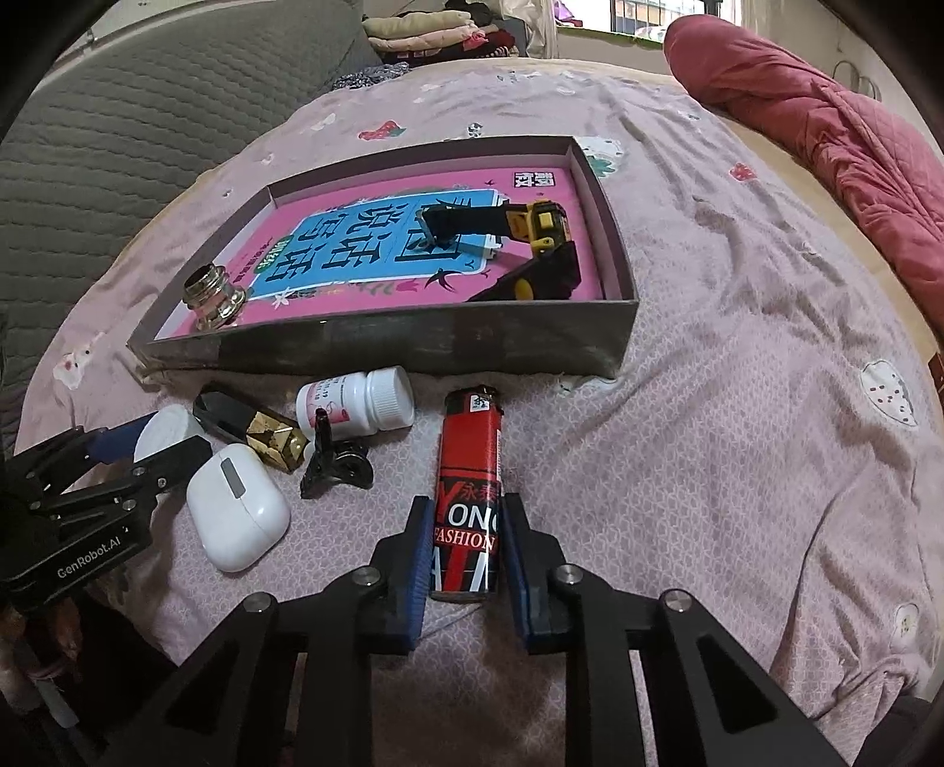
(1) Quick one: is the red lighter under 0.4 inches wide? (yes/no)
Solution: no
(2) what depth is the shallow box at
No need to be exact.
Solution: about 6 inches
